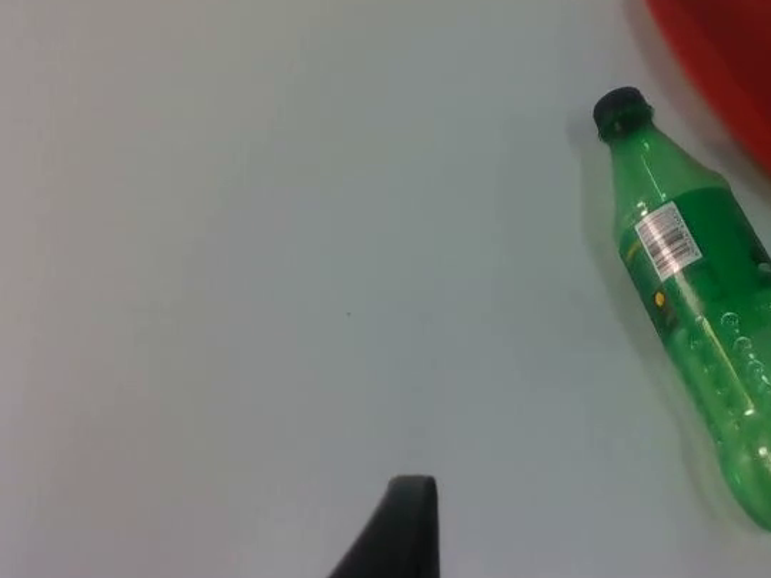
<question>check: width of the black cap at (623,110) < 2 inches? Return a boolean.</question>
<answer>true</answer>
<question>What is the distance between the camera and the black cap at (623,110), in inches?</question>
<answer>18.6 inches</answer>
